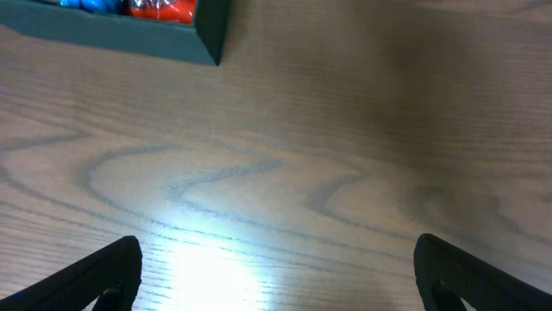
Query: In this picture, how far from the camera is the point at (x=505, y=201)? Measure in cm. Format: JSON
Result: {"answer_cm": 27.0}
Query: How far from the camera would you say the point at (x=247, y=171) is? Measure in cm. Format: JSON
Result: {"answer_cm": 27.6}
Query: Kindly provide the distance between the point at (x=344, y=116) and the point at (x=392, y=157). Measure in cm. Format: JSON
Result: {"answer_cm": 6.2}
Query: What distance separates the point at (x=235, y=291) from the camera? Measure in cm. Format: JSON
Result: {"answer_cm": 27.1}
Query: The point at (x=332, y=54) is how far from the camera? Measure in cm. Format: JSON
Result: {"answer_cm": 28.1}
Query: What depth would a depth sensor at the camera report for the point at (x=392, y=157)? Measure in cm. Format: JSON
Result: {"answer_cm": 27.4}
